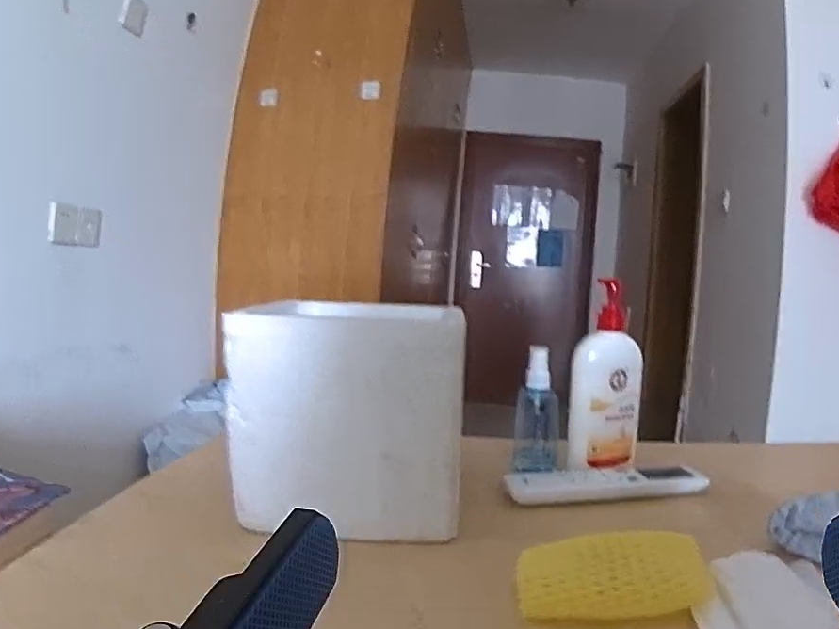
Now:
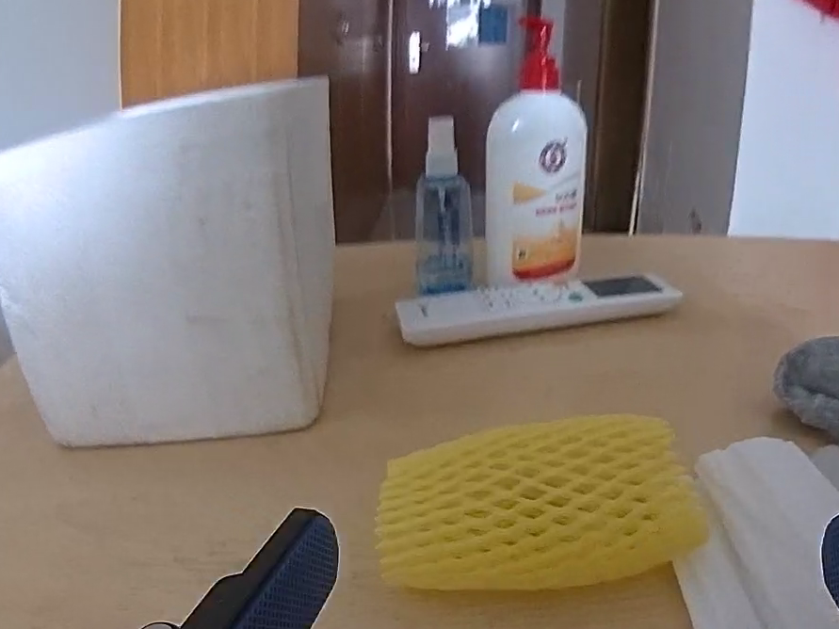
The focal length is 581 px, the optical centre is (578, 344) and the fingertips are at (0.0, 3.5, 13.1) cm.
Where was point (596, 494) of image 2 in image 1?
[646, 569]
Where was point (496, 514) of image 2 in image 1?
[588, 578]
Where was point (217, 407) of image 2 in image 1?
[387, 519]
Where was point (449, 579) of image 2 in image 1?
[555, 611]
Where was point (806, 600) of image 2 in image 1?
[773, 625]
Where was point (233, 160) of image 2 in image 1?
[432, 360]
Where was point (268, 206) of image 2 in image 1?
[450, 392]
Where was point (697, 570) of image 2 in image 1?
[705, 612]
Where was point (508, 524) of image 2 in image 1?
[595, 583]
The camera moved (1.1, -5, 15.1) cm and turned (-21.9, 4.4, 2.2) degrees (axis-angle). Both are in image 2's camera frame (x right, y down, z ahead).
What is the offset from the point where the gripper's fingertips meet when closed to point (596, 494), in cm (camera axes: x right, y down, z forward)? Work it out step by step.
Same point in image 1: (646, 569)
Lens distortion: too large to triangulate
Depth ≈ 18.7 cm
Right of the camera ≈ 0.6 cm
Down from the camera ≈ 5.0 cm
Offset = (right, down, depth) − fingertips = (0.6, 5.0, 18.7) − (0.0, 3.5, 13.1) = (0.6, 1.5, 5.6) cm
Between the fingers? no
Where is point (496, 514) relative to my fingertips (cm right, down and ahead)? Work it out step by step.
Same point in image 1: (588, 578)
Lens distortion: too large to triangulate
Depth ≈ 17.8 cm
Right of the camera ≈ -2.6 cm
Down from the camera ≈ 5.4 cm
Offset = (right, down, depth) − fingertips = (-2.6, 5.4, 17.8) − (0.0, 3.5, 13.1) = (-2.6, 1.9, 4.7) cm
Between the fingers? no
